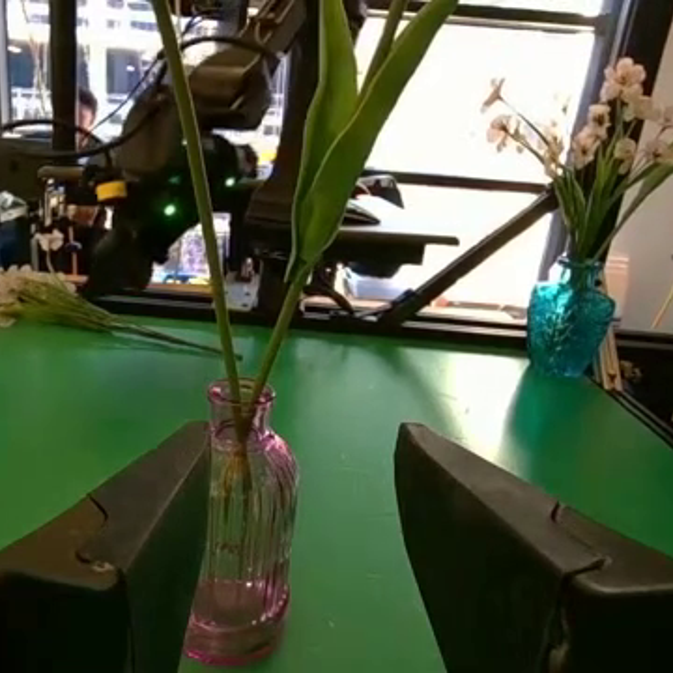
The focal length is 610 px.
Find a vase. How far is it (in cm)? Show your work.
Location: (572, 307)
Edge pixels: (558, 374), (581, 260)
Size in the image = √((581 − 558)² + (374 − 260)²) = 116 px
Physical size ≈ 13.1 cm
Distance from the camera = focal length × physical size / size in the image = 610 × 13.1 / 116 = 68.9 cm
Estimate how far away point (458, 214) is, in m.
3.018
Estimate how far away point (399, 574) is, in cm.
35.5
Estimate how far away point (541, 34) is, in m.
2.851
